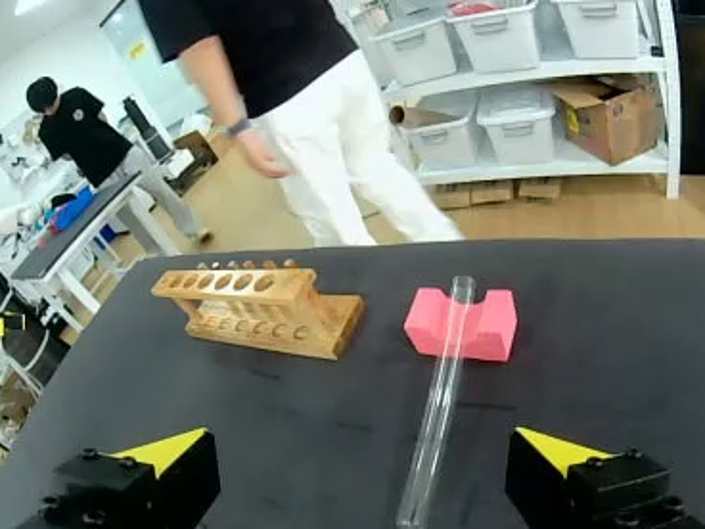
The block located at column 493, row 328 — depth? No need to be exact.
about 276 mm

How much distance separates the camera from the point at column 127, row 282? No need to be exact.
about 729 mm

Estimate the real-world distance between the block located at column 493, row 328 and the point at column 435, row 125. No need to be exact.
about 1412 mm

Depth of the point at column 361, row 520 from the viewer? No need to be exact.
about 244 mm

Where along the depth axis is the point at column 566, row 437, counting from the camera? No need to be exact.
about 228 mm

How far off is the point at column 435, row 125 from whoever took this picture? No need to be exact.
about 1531 mm

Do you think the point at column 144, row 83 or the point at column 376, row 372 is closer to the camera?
the point at column 376, row 372

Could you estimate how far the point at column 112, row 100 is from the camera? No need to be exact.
about 4191 mm

